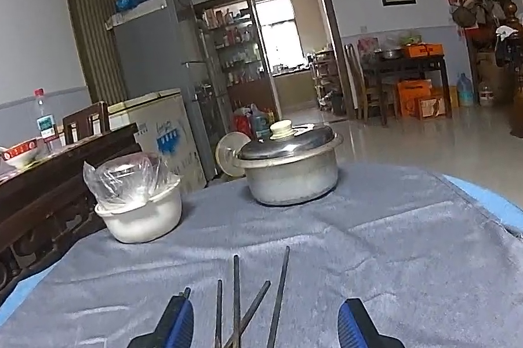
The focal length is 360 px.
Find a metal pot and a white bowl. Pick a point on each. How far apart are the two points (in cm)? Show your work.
Metal pot: pixel (290, 167), depth ≈ 61.5 cm
White bowl: pixel (155, 219), depth ≈ 63.8 cm
Difference across the image ≈ 26.2 cm
Depth difference = 63.8 − 61.5 = 2.3 cm
Distance = √(difference across the image² + depth difference²) = √(26.2² + 2.3²) = 26.3 cm
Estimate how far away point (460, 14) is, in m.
3.785
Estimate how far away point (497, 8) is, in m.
3.684
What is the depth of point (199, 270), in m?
0.506
